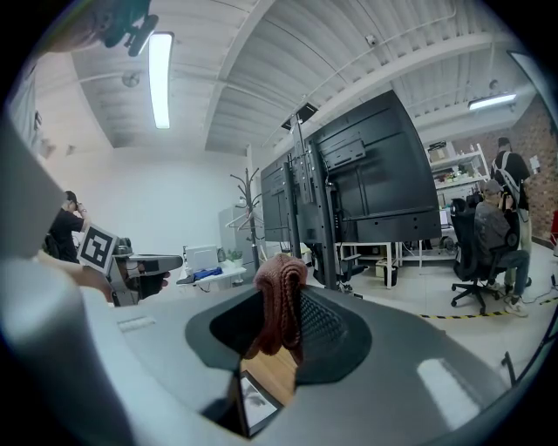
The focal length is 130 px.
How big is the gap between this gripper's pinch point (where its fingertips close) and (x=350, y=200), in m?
0.585

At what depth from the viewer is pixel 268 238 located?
1105 millimetres

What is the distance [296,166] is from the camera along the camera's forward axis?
0.716 meters

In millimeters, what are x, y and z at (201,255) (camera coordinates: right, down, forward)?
(-764, 322, 1130)

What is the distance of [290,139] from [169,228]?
2573 millimetres

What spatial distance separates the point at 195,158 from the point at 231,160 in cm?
69.0

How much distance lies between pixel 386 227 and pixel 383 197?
0.124 m

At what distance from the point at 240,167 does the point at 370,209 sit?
257.9 centimetres

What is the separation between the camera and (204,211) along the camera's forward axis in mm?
2039

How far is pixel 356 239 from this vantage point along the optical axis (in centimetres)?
53.8

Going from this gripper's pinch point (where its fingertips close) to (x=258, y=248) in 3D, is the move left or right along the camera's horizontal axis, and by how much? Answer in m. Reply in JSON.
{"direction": "left", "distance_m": 0.213}

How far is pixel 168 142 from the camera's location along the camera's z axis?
1.737m

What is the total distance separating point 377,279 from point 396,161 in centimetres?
225.3

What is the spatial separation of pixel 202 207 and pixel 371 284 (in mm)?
3059

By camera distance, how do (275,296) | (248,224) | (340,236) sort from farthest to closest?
(248,224), (340,236), (275,296)

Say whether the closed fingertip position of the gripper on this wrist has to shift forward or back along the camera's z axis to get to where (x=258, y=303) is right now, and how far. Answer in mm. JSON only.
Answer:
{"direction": "back", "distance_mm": 21}

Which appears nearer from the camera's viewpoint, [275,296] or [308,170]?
[275,296]

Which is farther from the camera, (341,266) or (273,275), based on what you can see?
(341,266)

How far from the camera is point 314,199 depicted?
2.126ft

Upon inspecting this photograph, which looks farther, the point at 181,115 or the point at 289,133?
the point at 289,133

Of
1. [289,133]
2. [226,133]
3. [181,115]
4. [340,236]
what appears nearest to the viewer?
[340,236]

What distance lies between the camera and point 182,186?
1871mm

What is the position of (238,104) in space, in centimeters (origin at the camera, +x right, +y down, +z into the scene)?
(-60.7, -166.4, 143.5)

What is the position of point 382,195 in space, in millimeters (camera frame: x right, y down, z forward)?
(409, -108, 454)

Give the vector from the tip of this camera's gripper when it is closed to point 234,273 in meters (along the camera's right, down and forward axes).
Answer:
(-0.419, 0.414, 0.993)

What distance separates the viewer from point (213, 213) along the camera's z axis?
6.940 feet

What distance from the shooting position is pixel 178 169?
1.840 m
